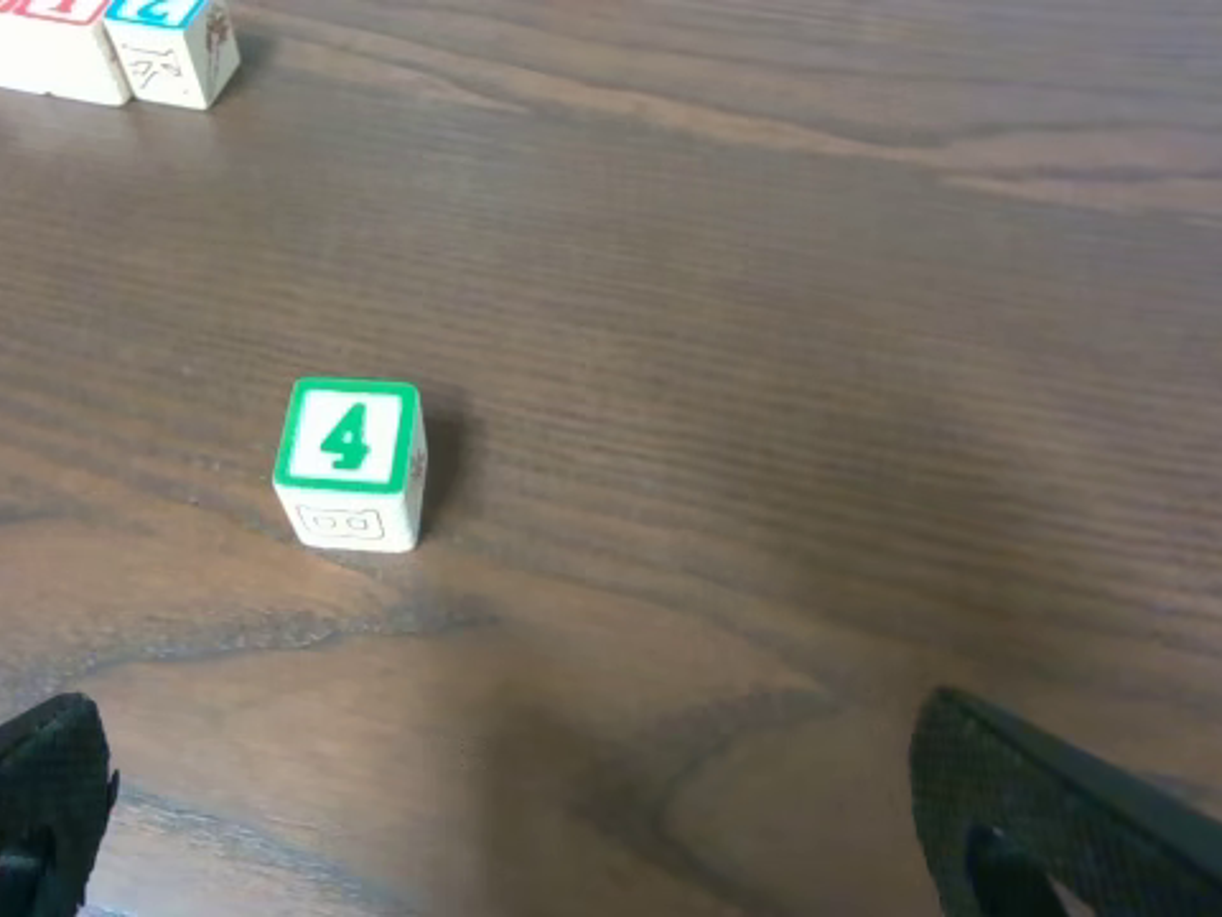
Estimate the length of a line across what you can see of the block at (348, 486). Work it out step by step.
Physical span ~ 4.1 cm
Opposite edges: (345, 549), (355, 382)
Span in pixels = sqrt((355 - 345)**2 + (549 - 382)**2) = 167 px
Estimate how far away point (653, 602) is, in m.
0.198
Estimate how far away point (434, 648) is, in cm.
19.2
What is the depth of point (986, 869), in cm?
8.0
